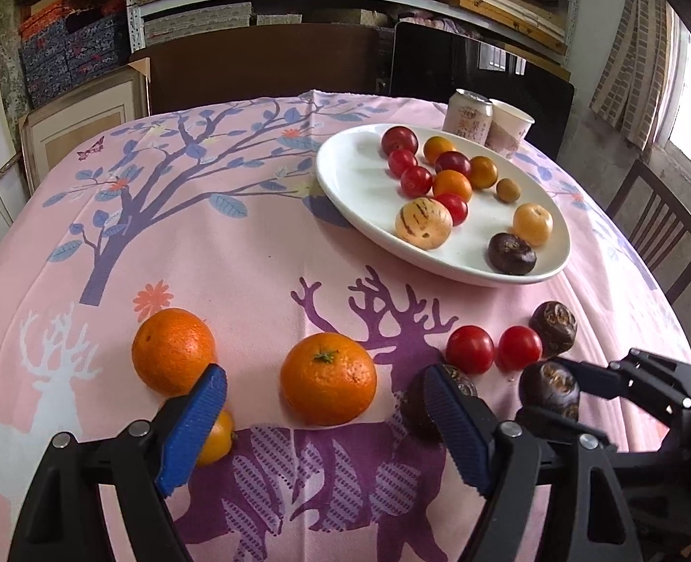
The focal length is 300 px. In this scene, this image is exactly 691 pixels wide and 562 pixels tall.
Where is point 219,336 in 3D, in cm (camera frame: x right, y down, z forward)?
(-7.4, 3.3, 16.4)

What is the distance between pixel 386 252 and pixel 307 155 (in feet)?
0.56

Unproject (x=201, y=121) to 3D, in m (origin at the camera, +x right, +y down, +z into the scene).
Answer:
(-0.213, -0.245, 0.368)

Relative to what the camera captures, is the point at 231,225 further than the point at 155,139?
No

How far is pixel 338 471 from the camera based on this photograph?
0.12m

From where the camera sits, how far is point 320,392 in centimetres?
11.8

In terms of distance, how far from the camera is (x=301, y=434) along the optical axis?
5.32 inches

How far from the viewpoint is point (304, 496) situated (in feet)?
0.38

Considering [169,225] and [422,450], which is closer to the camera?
[422,450]

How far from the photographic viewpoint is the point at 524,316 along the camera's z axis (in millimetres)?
200

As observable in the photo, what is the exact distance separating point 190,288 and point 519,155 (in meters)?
0.50

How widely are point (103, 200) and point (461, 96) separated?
0.45m

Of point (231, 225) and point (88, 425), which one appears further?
point (231, 225)

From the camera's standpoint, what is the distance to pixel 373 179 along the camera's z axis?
0.28 meters

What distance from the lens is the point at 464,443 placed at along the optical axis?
75 mm

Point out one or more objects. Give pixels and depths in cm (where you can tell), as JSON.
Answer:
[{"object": "white plate", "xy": [357, 184], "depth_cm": 26.8}, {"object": "wooden chair", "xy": [659, 233]}]

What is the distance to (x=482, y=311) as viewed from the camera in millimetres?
198

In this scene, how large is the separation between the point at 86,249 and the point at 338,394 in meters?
0.26
